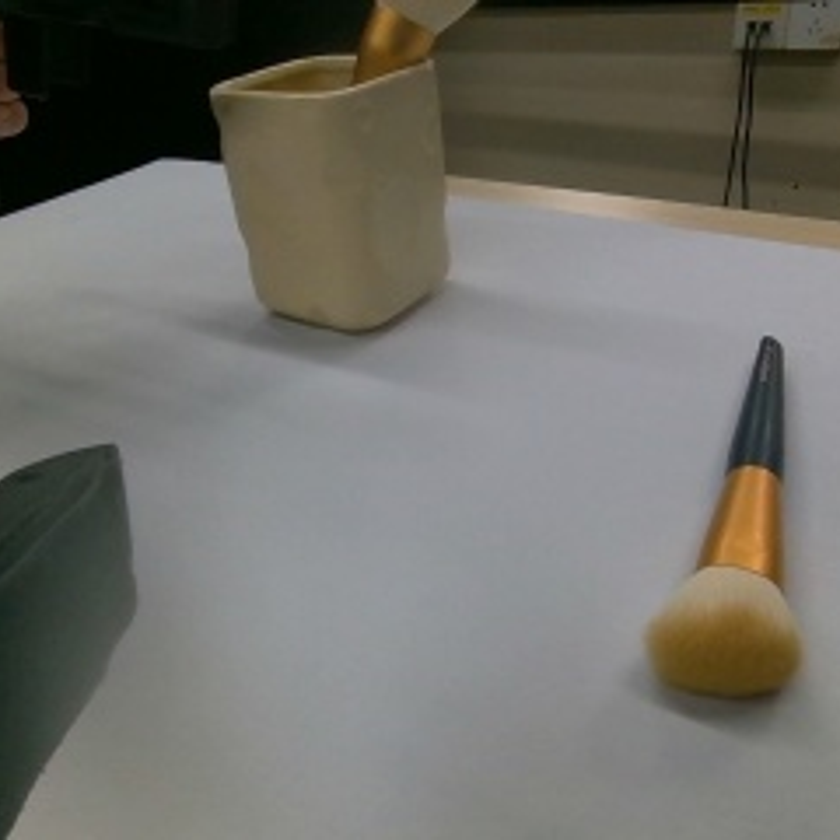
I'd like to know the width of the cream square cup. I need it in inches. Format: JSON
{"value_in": 3.9}
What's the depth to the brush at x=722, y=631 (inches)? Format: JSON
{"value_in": 6.9}
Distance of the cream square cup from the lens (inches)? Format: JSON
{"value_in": 12.1}
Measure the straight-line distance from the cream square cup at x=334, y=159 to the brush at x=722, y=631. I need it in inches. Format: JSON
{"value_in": 9.0}
